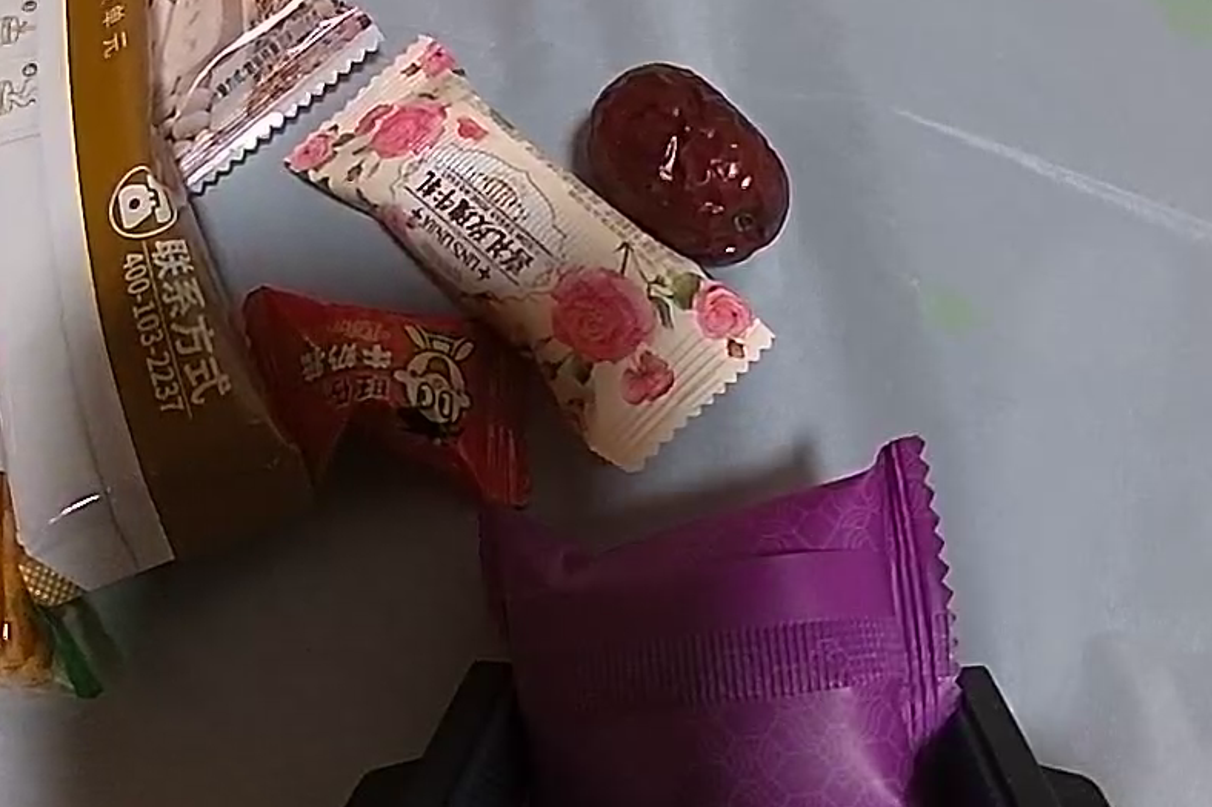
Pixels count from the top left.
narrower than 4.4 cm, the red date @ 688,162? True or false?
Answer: true
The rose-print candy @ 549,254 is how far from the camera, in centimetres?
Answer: 12.4 cm
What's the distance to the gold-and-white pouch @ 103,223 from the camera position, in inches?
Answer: 4.3 in
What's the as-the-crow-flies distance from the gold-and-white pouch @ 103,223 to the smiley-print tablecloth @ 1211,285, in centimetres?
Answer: 17.3 cm
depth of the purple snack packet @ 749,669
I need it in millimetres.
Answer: 94 mm
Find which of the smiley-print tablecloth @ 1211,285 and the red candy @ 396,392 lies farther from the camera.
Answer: the smiley-print tablecloth
